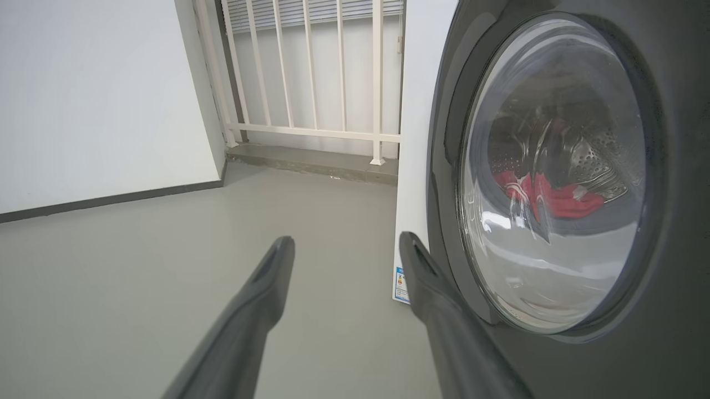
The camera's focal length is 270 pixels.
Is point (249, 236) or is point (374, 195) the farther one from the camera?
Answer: point (374, 195)
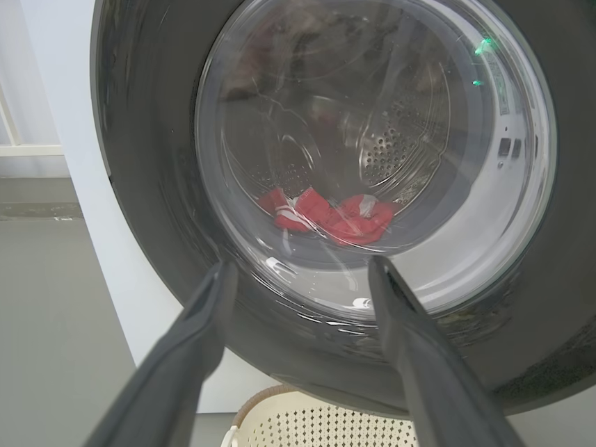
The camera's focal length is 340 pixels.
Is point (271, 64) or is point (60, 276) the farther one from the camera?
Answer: point (60, 276)
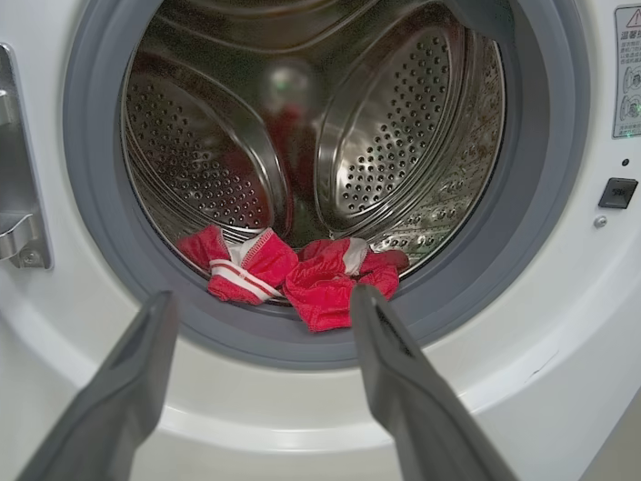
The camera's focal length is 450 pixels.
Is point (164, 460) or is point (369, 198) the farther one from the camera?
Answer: point (369, 198)
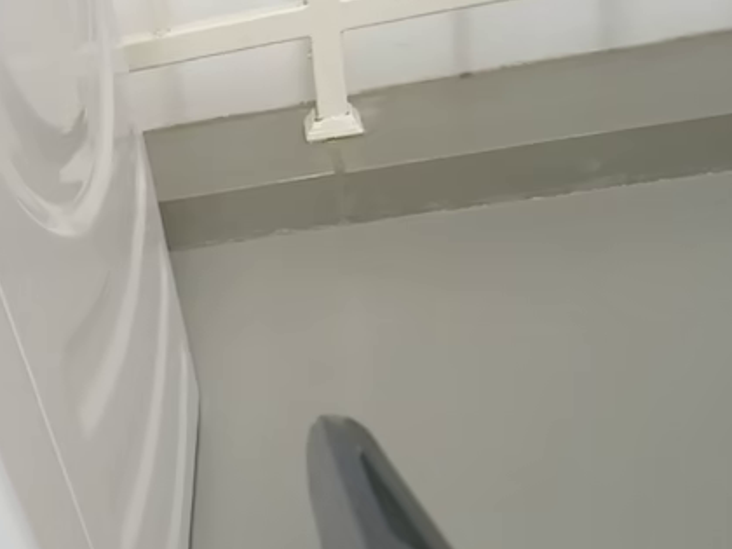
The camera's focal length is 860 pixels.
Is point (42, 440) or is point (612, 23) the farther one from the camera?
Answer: point (612, 23)
